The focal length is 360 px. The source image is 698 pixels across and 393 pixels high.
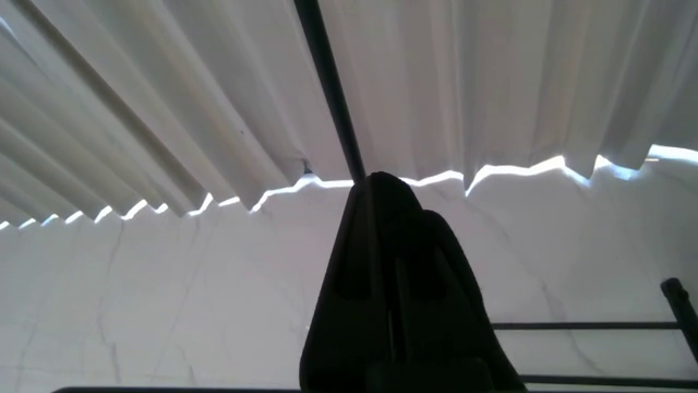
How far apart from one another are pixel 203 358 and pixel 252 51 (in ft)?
3.38

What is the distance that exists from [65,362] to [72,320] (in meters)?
0.18

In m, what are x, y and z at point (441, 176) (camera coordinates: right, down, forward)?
(0.383, -0.089, 1.439)

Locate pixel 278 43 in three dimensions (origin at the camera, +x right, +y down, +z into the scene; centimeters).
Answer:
(-19.9, -45.2, 102.7)

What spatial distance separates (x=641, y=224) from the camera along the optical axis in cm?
113.1

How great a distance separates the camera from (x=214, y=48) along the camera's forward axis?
3.463 ft

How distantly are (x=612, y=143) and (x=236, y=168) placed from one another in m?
1.40

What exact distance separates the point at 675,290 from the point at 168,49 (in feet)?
5.31

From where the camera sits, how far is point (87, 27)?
0.99 metres

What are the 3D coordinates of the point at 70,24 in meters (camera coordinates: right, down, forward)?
(-0.786, -0.494, 0.992)

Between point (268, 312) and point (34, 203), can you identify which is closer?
point (268, 312)

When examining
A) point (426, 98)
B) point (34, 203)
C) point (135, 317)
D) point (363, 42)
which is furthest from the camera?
point (34, 203)

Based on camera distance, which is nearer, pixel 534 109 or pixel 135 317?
pixel 534 109

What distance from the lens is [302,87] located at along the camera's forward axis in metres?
1.16

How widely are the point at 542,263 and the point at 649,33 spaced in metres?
0.70

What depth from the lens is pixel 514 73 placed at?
1078 mm

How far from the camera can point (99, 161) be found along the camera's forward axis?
151.0cm

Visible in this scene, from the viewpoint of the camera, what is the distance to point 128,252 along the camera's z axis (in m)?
1.60

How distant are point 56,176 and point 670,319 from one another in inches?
91.74

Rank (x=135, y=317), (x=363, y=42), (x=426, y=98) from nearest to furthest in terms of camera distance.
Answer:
(x=363, y=42)
(x=426, y=98)
(x=135, y=317)

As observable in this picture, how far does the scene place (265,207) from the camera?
1557 millimetres

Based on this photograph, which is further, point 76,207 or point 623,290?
point 76,207

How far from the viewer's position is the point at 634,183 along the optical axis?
1215mm
